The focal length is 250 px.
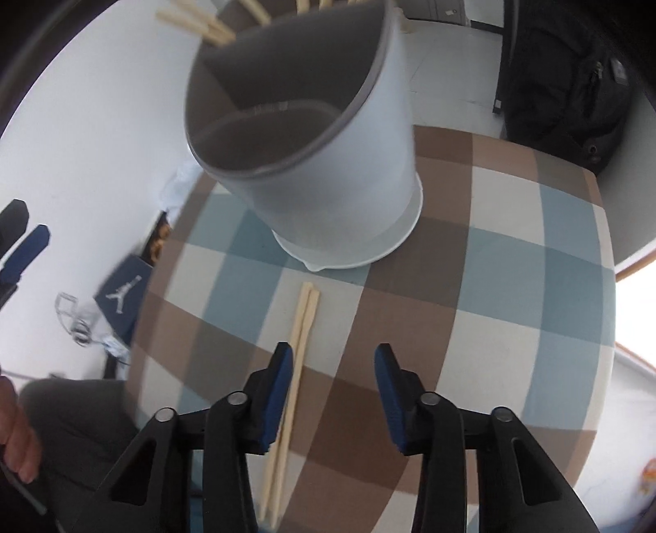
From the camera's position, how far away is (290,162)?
0.252ft

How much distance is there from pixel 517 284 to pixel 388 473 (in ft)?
0.49

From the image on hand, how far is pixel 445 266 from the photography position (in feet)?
0.51

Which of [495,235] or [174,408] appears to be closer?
[495,235]

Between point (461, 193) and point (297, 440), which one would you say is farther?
point (461, 193)

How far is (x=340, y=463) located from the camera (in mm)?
134

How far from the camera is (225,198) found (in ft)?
0.76

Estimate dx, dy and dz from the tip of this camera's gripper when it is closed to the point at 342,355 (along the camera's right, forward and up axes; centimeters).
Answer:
(0.4, 2.8, -0.9)

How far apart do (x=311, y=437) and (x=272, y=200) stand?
144 millimetres

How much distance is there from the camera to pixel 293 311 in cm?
17.5

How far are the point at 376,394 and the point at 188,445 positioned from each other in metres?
0.11

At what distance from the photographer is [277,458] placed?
0.472 feet

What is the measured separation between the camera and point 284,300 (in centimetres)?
18.0

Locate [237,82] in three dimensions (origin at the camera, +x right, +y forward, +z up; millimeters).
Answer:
(-56, 101, 115)

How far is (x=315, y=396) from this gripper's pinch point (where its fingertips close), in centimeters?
4.6

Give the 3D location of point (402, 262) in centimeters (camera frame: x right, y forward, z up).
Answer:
(4.5, 16.6, 1.5)

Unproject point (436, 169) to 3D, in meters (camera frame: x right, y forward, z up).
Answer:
(0.083, 0.180, 0.094)

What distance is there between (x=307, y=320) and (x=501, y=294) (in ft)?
0.43

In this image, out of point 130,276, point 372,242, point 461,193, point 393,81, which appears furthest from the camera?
point 130,276

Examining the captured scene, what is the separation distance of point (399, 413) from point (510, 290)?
122 mm

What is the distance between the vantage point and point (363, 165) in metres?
0.09

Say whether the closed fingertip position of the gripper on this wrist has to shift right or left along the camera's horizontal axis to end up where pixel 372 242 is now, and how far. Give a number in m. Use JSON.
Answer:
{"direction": "right", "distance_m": 0.020}

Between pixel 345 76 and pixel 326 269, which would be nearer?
pixel 345 76

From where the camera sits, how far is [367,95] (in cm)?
6.1

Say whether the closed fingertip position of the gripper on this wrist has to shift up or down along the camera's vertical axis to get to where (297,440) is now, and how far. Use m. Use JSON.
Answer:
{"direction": "down", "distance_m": 0.069}

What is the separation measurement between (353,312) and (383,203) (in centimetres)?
7.4

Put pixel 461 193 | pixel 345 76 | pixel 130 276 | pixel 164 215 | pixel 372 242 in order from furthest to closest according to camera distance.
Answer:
pixel 164 215
pixel 130 276
pixel 461 193
pixel 372 242
pixel 345 76
